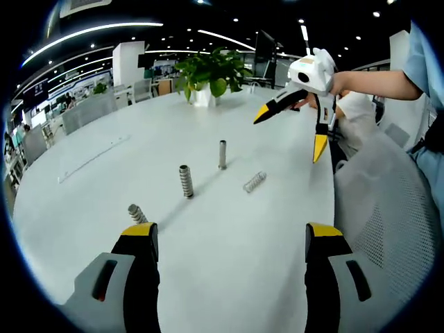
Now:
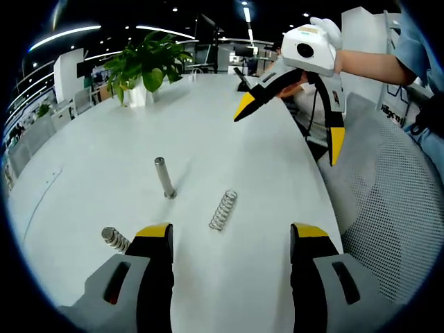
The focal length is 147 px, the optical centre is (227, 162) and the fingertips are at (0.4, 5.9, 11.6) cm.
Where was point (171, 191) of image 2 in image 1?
[223, 165]
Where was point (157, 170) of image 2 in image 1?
[220, 148]
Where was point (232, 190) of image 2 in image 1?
[263, 172]
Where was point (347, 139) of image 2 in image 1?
[360, 153]
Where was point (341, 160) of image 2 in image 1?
[351, 171]
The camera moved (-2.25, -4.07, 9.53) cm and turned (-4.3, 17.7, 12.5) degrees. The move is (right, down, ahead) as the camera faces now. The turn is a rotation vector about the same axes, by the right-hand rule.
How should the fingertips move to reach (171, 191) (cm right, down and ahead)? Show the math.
Same point in image 1: (223, 165)
Lens distortion: too large to triangulate
Depth ≈ 17.2 cm
Right of the camera ≈ -7.1 cm
Down from the camera ≈ 3.7 cm
Offset = (right, down, depth) - fingertips = (-7.1, 3.7, 17.2) - (0.4, 5.9, 11.6) = (-7.5, -2.2, 5.6) cm
Would the fingertips close on that exact spot? no
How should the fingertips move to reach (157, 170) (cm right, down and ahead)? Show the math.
Same point in image 1: (220, 148)
Lens distortion: small
Corrected for the turn = (220, 148) rotated by (4.3, -17.7, -12.5) degrees = (168, 143)
Shift in y = 143 - 170 = -27 px
Pixels from centre = 143 - 162 = -19 px
Depth = (focal length * move down - pixels from centre * move ahead) / shift = (147 * (-4.07) - (-19) * 9.53) / (-27) = (-598.29 - (-181.07)) / (-27) = -417.22 / (-27) = 15.5 cm
Right of the camera ≈ -8.1 cm
Down from the camera ≈ 0.9 cm
Offset = (right, down, depth) - fingertips = (-8.1, 0.9, 15.5) - (0.4, 5.9, 11.6) = (-8.5, -5.0, 3.9) cm
Would the fingertips close on that exact spot? no
